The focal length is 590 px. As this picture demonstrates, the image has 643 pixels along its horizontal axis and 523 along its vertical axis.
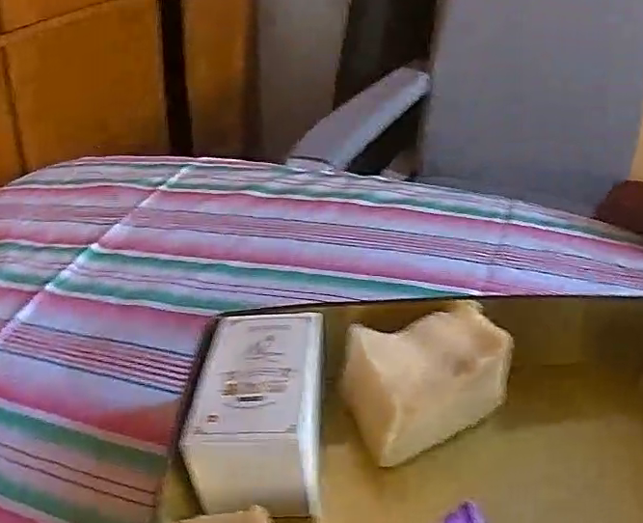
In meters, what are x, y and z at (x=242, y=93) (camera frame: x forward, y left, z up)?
(1.368, 0.193, 0.402)

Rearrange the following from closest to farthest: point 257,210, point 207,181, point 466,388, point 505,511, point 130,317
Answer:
point 505,511
point 466,388
point 130,317
point 257,210
point 207,181

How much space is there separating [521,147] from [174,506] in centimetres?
91.2

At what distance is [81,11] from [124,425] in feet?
2.608

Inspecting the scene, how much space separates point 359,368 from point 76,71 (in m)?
0.827

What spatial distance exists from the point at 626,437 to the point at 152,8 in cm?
105.4

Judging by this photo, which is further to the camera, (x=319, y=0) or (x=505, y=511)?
(x=319, y=0)

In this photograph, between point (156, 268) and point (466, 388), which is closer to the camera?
point (466, 388)

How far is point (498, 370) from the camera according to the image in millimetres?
280

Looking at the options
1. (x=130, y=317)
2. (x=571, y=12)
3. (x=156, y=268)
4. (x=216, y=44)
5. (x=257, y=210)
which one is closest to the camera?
(x=130, y=317)

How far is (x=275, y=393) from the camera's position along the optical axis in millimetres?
252

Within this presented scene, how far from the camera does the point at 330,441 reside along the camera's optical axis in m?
0.289

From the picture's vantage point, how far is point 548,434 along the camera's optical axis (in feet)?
0.935

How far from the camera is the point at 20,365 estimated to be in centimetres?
35.9

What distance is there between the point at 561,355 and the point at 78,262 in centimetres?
37.5

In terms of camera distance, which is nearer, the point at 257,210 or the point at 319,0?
the point at 257,210

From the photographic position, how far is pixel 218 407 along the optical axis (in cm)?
24.7

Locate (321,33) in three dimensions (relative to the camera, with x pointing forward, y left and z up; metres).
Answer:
(1.343, 0.014, 0.545)

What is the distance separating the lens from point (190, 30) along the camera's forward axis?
1120 mm

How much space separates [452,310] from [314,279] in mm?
144

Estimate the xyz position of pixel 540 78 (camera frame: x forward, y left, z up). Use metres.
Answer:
(0.932, -0.354, 0.325)

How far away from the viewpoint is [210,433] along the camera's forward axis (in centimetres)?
23.3

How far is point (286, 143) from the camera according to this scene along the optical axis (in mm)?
1502
